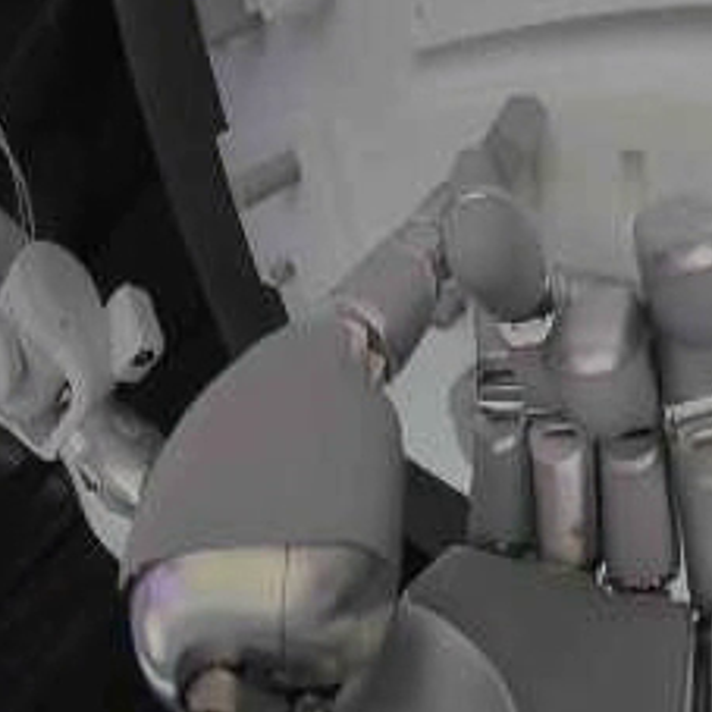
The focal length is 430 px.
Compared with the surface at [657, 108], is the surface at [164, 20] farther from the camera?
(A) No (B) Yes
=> (B)
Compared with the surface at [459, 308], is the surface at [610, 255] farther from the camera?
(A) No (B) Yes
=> (A)
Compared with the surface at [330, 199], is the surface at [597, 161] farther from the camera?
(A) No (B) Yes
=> (A)
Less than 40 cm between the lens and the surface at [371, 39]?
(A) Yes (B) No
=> (A)
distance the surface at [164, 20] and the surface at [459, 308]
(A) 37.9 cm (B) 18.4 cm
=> (A)
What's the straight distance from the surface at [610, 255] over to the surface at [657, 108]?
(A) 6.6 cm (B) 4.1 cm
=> (B)
